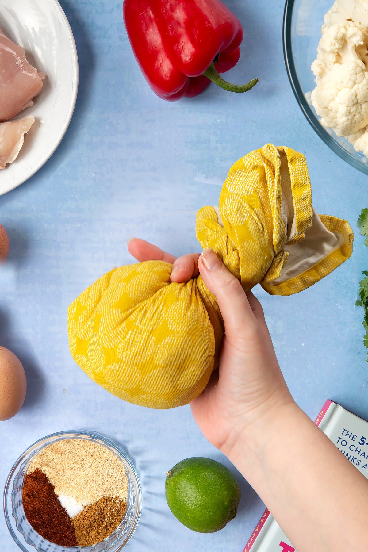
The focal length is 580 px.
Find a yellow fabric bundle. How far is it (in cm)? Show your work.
Pixel: (187, 316)
Edge pixels: (92, 378), (310, 193)
Span in the image = √((310 - 92)² + (378 - 193)²) = 286 px
Real span ≈ 18.2 cm
Distance = focal length · real span / span in the image = 580 · 18.2 / 286 = 36.9 cm
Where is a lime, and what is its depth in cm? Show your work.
Pixel: (202, 494)
Edge pixels: (175, 465), (228, 521)
Span in the image = √((228 - 175)² + (521 - 465)²) = 77 px
Real span ≈ 6.2 cm
Distance = focal length · real span / span in the image = 580 · 6.2 / 77 = 46.7 cm
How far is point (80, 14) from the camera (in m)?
0.496
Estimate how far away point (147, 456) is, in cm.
51.3
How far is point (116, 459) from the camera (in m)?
0.506
